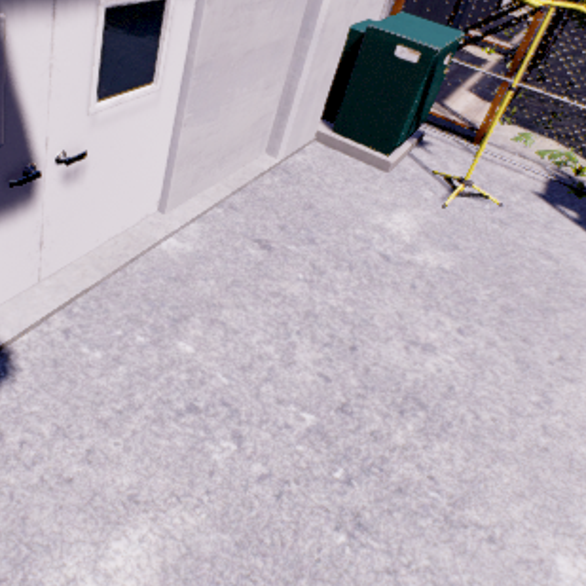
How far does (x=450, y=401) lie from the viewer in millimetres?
4869

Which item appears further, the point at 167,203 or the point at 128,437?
the point at 167,203

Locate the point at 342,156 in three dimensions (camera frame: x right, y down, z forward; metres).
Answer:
(0.60, -1.76, 7.73)

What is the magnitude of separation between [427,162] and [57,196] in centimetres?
553

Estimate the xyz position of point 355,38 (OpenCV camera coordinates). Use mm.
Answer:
(758, -3175, 7395)

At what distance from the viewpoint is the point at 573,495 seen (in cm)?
452

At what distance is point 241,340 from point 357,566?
67.5 inches

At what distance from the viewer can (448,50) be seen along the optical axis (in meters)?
7.45

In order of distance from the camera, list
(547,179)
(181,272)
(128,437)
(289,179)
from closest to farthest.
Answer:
(128,437)
(181,272)
(289,179)
(547,179)

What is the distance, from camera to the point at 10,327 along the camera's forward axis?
159 inches

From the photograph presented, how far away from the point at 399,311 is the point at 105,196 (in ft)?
8.92

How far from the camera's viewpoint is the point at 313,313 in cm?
518

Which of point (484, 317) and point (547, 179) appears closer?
point (484, 317)

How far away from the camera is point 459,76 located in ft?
36.6

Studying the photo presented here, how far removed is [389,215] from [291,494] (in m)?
3.81

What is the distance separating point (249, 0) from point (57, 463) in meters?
3.91

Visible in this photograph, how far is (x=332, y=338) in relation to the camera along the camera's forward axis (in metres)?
5.02

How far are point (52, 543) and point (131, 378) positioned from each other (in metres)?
1.19

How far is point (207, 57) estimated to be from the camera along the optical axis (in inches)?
190

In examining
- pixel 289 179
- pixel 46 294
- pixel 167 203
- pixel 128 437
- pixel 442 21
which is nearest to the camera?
pixel 128 437

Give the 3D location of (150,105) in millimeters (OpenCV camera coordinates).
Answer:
(-1129, -1492, 4557)

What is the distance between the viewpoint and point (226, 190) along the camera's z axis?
6210 mm
